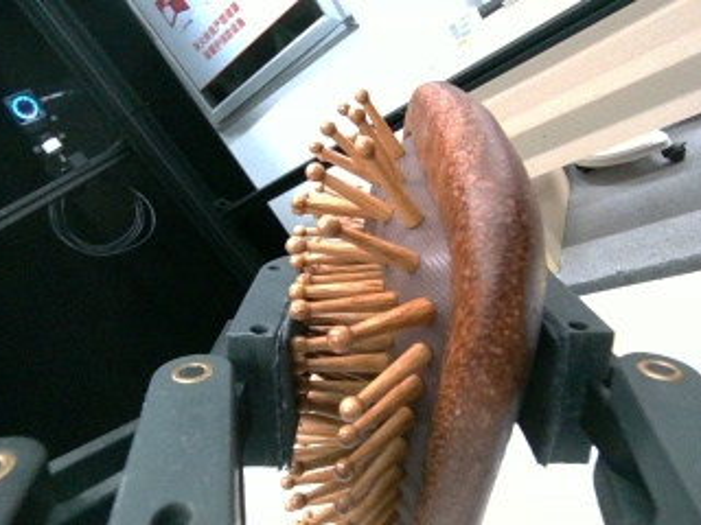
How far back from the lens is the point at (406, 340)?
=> 8.3 centimetres
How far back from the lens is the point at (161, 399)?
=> 6.8 centimetres
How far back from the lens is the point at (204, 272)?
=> 149.2 centimetres
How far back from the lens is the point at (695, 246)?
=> 118.6 centimetres
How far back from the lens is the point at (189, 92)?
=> 136.1 centimetres
